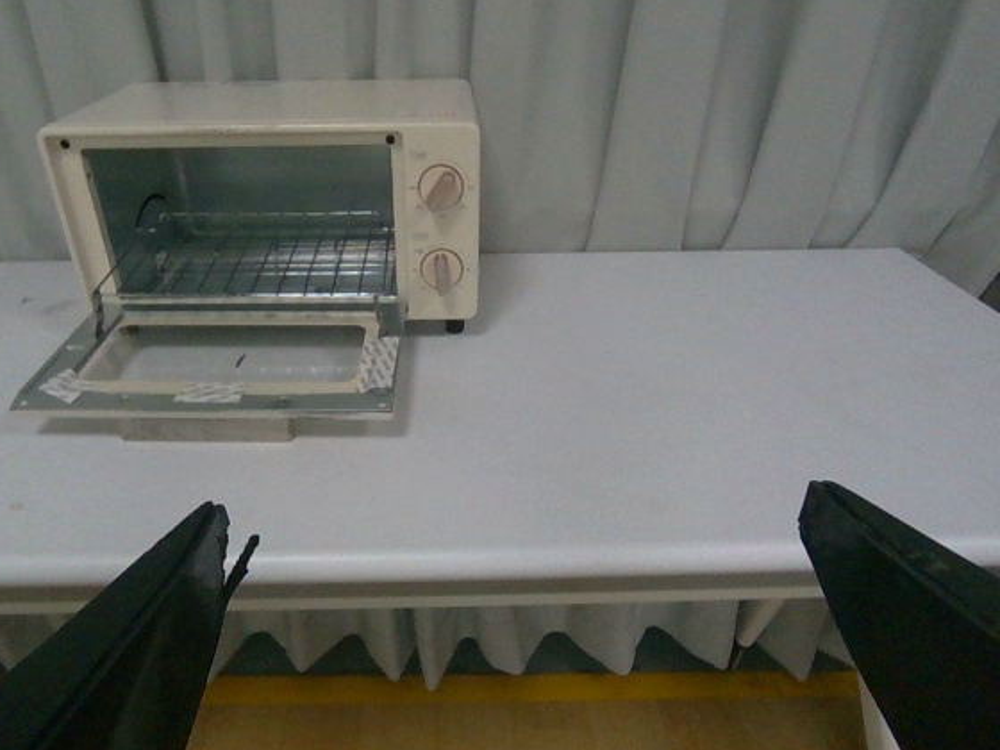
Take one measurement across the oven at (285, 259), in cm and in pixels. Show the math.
Real size ≈ 35.8 cm
Edges: (74, 259), (477, 259)
Size in pixels = 477 - 74 = 403 px
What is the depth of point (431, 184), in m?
0.593
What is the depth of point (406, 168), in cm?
58.7
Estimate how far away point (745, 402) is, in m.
0.582
